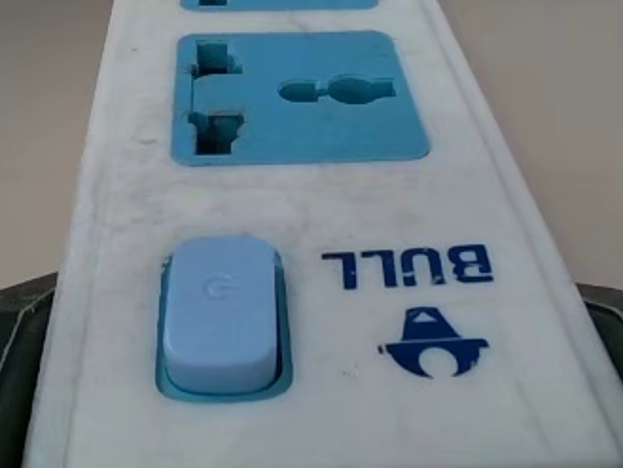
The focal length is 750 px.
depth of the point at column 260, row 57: 4.1 inches
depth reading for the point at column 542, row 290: 2.9 inches
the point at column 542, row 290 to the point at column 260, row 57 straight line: 2.0 inches
